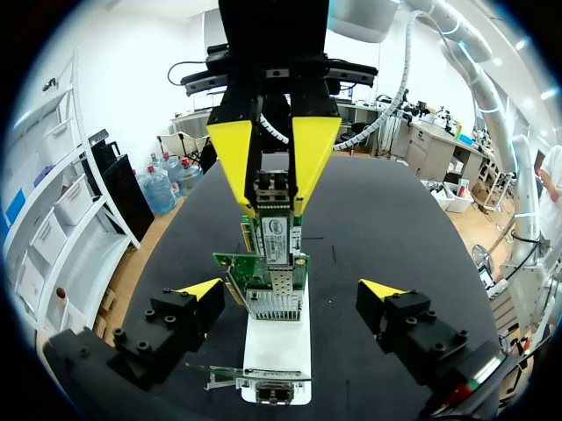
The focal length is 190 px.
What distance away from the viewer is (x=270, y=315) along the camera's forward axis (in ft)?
0.592

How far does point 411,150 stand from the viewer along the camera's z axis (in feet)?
5.362

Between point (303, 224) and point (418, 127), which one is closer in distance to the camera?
point (303, 224)

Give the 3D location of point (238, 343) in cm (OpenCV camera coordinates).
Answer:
(-6.6, 16.5, 18.7)

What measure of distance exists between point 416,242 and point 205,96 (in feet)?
9.371

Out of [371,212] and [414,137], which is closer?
[371,212]

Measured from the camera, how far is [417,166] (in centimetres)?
158.1

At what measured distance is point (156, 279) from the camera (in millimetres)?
247

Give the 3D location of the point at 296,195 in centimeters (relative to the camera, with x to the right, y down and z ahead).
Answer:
(0.3, -1.0, 9.2)

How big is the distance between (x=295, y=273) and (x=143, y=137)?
8.008ft

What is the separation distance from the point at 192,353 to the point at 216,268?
14.6 centimetres

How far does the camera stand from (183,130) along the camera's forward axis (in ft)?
7.917

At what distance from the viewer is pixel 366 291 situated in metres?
0.091

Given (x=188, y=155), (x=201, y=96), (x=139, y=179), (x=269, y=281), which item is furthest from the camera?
(x=201, y=96)

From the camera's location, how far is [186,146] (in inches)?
67.78

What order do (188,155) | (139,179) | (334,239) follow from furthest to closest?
(188,155) > (139,179) > (334,239)

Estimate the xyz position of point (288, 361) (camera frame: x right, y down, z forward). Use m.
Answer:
(-0.001, 0.174, 0.167)

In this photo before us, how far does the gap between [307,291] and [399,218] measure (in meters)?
0.265

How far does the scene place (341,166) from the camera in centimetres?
53.7

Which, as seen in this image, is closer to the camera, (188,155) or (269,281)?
(269,281)

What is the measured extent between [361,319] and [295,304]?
11.9cm

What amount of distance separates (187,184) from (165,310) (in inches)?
61.48

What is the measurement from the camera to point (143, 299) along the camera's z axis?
0.213 meters
